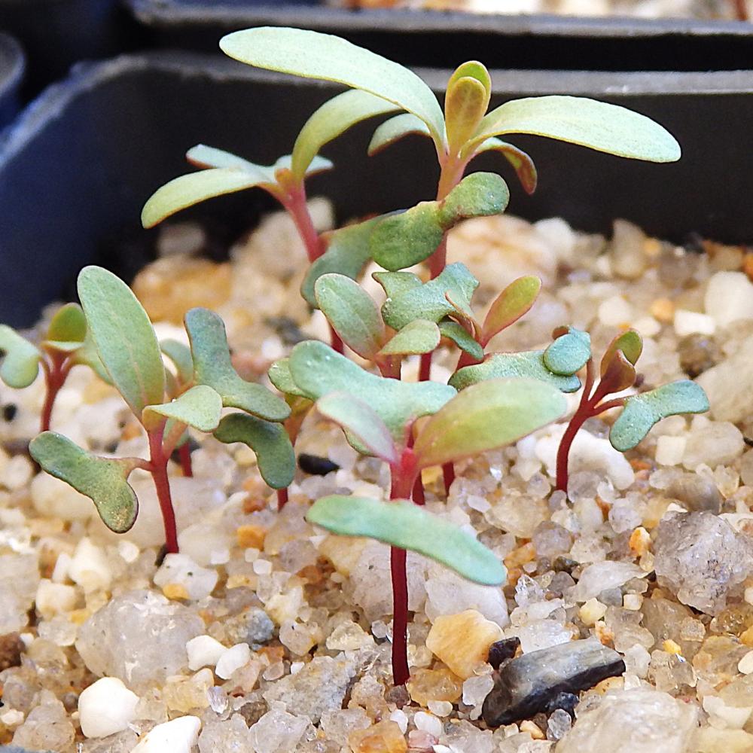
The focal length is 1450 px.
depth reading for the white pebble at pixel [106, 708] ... 10 cm
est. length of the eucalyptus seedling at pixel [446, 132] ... 3 cm
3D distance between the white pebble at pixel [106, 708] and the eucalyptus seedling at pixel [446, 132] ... 5 cm
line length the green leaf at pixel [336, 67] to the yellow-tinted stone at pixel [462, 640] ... 4 cm
